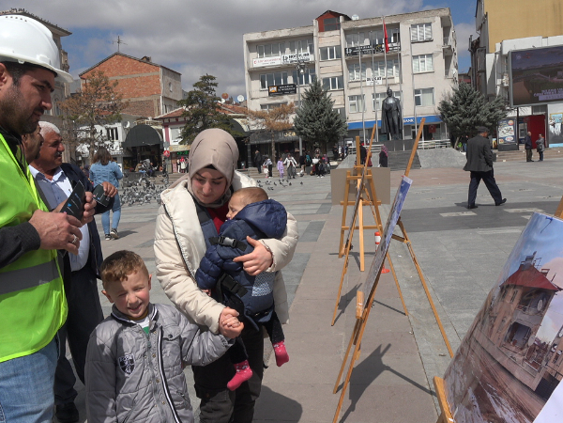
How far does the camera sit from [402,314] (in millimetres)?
5202

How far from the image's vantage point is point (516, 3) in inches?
2221

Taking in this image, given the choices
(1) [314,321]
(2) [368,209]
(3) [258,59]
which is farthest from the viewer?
(3) [258,59]

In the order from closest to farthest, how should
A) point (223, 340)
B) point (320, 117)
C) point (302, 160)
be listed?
point (223, 340), point (302, 160), point (320, 117)

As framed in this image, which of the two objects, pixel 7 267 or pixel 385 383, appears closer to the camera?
pixel 7 267

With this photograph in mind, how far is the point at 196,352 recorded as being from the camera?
2.34 m

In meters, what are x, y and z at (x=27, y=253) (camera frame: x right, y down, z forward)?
(-0.82, 0.14, 1.64)

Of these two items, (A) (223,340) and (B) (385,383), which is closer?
(A) (223,340)

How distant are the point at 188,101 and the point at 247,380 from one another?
142ft

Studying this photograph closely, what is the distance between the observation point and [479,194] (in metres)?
15.1

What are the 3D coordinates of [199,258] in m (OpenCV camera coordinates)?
(-0.38, 0.22, 2.40)

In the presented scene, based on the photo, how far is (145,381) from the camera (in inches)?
89.7

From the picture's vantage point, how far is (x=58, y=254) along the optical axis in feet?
6.36

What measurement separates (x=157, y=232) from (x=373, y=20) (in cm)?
5803

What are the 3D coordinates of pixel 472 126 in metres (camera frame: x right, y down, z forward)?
(17.86, -7.98, 50.35)

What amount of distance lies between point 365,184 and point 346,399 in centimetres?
303

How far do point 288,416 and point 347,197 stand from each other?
376cm

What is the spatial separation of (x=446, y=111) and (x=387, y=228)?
51.7 m

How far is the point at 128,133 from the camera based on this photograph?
51.1 meters

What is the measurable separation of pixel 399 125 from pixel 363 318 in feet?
112

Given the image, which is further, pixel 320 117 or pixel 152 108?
pixel 152 108

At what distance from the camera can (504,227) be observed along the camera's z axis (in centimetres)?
949

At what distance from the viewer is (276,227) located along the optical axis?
243 centimetres
